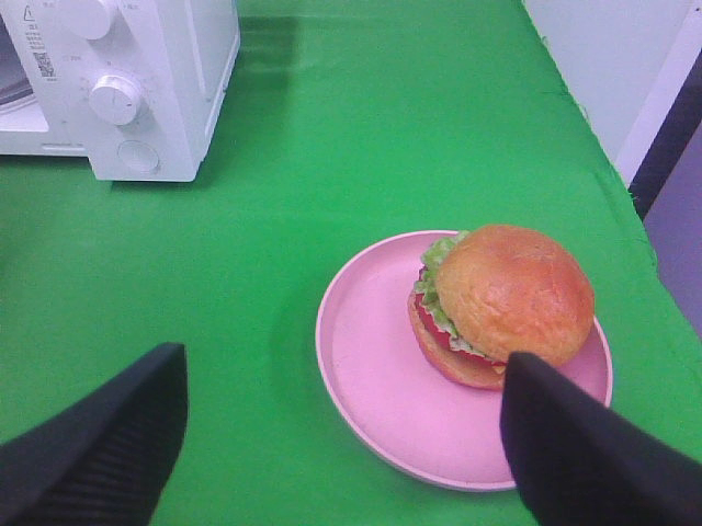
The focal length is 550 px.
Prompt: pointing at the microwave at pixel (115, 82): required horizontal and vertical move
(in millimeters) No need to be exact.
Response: left by 179 mm, up by 34 mm

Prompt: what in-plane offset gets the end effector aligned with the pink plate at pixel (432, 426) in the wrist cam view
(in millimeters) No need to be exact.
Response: right by 57 mm, down by 169 mm

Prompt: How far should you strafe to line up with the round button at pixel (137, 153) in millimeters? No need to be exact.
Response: left by 185 mm

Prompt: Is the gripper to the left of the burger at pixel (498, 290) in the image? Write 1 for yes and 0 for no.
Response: 1

